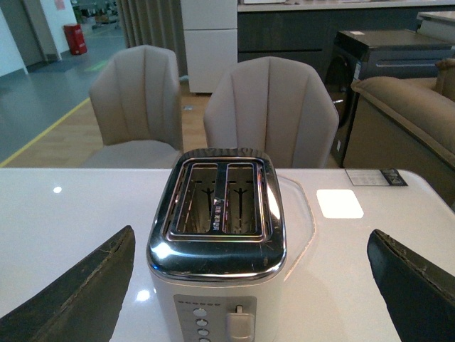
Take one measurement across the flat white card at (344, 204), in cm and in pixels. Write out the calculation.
Actual span ≈ 9.2 cm
Opposite edges: (319, 204), (359, 204)
Span in the image = 359 − 319 = 40 px
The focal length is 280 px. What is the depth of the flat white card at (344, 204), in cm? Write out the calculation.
Distance from the camera = focal length × actual span / span in the image = 280 × 9.2 / 40 = 64.4 cm
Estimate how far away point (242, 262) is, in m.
0.273
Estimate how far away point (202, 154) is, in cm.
44.6
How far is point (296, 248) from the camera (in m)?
0.539
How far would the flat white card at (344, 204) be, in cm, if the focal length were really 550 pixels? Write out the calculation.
Distance from the camera = focal length × actual span / span in the image = 550 × 9.2 / 40 = 126.5 cm
